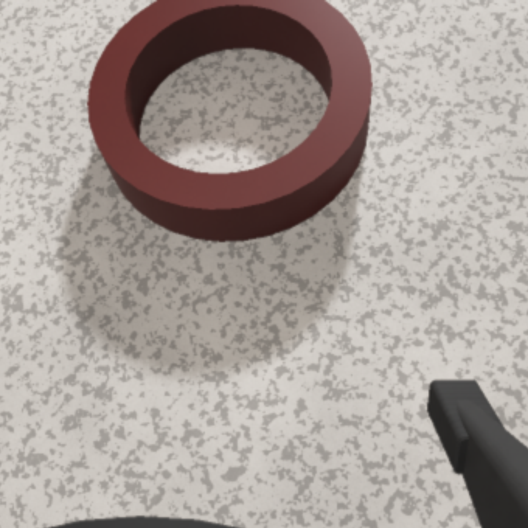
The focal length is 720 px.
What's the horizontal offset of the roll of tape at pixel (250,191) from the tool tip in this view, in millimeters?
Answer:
From here, 16 mm right.
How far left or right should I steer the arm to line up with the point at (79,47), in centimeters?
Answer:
It comes to 5.6 cm left.
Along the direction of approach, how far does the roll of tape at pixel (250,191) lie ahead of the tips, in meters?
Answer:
Approximately 0.095 m.
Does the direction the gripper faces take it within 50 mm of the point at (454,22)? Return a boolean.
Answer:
false
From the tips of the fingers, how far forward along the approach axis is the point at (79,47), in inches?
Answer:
Around 7.3 in to go.
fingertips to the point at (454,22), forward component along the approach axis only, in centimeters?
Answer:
The point at (454,22) is 17.0 cm ahead.
